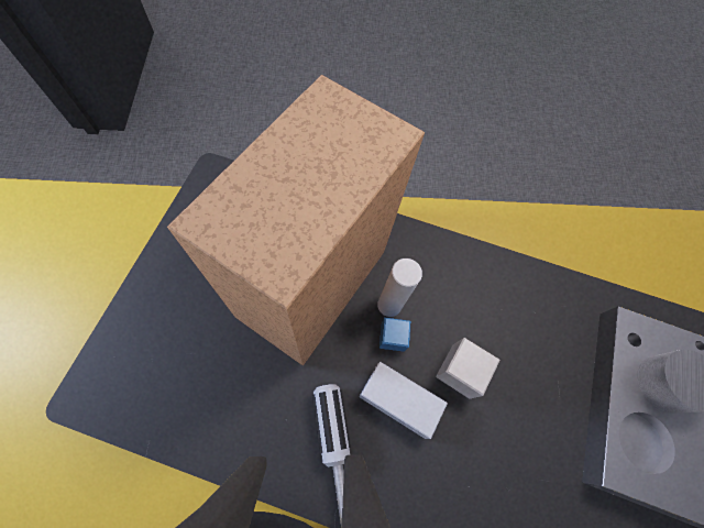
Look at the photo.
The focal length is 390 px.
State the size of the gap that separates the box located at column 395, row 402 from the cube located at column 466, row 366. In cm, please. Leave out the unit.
1.8
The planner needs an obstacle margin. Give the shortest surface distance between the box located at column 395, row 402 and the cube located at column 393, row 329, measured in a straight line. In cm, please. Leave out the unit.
1.5
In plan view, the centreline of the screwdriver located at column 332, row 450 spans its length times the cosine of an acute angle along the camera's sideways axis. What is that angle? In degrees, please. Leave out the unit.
80
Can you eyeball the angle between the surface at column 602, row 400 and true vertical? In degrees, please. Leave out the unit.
0
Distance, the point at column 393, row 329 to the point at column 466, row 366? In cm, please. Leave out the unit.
6.6
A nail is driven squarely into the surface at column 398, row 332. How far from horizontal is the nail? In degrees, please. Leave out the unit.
90
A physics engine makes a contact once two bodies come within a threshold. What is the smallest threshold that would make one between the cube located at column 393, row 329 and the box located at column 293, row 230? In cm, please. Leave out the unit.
3.6
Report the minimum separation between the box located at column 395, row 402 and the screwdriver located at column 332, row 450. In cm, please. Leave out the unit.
1.4
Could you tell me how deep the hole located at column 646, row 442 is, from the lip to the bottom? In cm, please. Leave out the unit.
1.2
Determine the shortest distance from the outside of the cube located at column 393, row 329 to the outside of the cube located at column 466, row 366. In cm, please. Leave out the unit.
3.4
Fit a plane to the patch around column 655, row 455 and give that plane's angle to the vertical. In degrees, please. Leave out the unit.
89
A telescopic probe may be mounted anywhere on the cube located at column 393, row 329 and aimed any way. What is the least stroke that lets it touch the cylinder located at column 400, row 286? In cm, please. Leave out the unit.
0.7
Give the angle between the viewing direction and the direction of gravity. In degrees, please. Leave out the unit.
23
